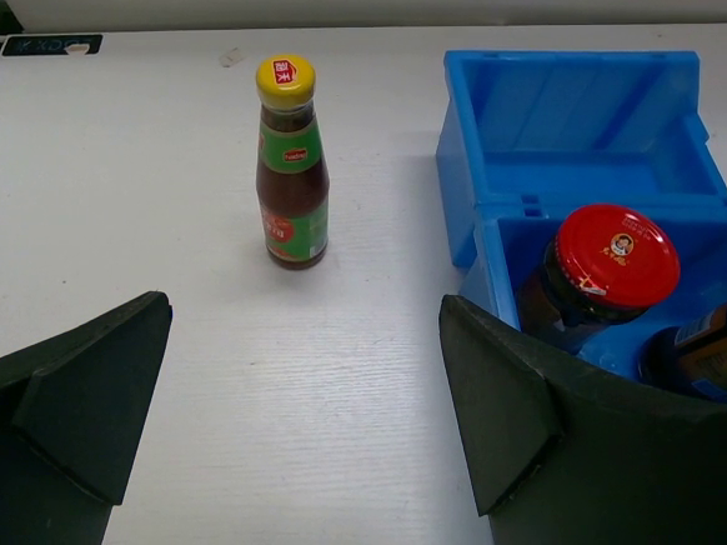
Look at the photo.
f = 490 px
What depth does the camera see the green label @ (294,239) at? 37.6 cm
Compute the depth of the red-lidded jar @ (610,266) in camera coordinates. 26.6 cm
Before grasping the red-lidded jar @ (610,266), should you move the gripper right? yes
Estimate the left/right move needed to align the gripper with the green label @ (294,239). 1.5 cm to the left
